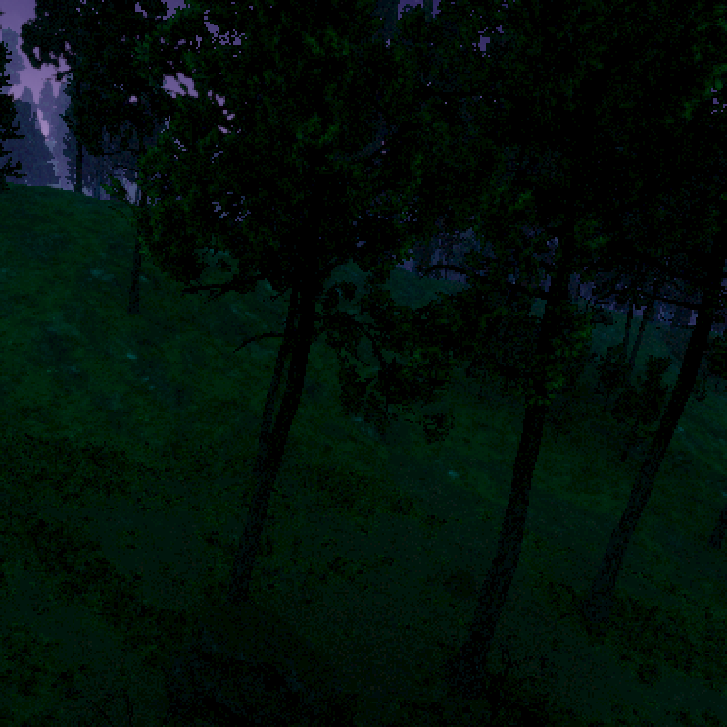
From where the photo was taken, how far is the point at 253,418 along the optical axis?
43.2 meters

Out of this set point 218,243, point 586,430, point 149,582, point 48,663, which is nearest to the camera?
point 218,243

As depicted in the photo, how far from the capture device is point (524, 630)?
2764 centimetres

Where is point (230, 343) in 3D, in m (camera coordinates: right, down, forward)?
(-11.00, -1.22, 53.42)

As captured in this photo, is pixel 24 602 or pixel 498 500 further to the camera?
pixel 498 500

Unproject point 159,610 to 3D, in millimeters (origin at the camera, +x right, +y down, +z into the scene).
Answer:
(-8322, 10206, 24752)

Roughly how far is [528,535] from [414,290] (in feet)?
151

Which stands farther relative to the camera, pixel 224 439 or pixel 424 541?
pixel 224 439

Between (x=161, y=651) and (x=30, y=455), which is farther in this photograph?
(x=30, y=455)

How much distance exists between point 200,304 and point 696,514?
142 feet

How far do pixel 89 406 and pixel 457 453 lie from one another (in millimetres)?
25188

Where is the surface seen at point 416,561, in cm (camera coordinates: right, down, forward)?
(283, 1057, 3184)

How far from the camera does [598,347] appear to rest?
251 ft

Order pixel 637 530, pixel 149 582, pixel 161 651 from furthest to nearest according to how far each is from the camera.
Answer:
1. pixel 637 530
2. pixel 149 582
3. pixel 161 651

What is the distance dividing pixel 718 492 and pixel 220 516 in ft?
129

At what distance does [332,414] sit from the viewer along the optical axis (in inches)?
1856

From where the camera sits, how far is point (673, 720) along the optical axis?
23.6m

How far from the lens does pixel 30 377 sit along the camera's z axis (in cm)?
4076

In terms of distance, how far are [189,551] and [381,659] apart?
35.0ft

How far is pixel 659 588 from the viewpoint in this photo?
108ft

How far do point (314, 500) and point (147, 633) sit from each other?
14.0 meters

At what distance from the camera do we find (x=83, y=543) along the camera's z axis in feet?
93.1

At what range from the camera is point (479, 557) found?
1303 inches
